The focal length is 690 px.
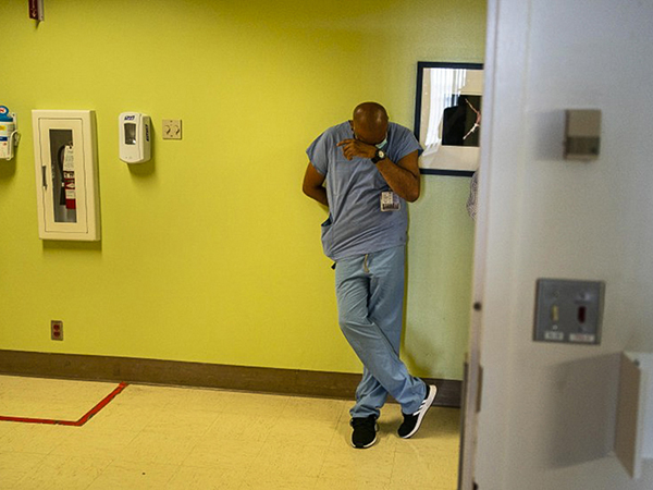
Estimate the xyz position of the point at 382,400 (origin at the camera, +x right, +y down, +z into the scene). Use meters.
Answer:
(0.27, 0.74, 3.32)

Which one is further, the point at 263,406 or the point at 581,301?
the point at 263,406

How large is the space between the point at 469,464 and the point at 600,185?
574 mm

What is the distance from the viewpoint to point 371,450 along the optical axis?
3.20 meters

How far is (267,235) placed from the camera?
376 centimetres

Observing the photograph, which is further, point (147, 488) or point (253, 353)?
point (253, 353)

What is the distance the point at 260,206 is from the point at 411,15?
4.12 ft

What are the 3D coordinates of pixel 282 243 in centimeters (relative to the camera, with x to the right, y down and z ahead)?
(-24, -1, 375)

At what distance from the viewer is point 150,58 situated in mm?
3708

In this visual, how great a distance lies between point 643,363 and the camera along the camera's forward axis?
125 cm

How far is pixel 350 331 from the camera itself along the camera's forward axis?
3.23 m

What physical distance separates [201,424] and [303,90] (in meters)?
1.76

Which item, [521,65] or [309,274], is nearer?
[521,65]

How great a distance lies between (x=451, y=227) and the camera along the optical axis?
141 inches

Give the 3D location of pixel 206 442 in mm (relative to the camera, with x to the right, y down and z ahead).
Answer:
(-557, 916, 3237)

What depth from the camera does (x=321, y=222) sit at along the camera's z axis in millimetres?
3718

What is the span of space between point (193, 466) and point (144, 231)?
1418 millimetres

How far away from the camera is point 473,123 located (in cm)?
349

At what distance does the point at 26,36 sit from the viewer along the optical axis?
12.5ft

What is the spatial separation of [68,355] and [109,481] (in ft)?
4.61

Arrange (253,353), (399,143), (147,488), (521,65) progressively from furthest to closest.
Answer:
1. (253,353)
2. (399,143)
3. (147,488)
4. (521,65)

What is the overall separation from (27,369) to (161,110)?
173cm

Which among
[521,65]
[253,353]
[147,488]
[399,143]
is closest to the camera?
[521,65]
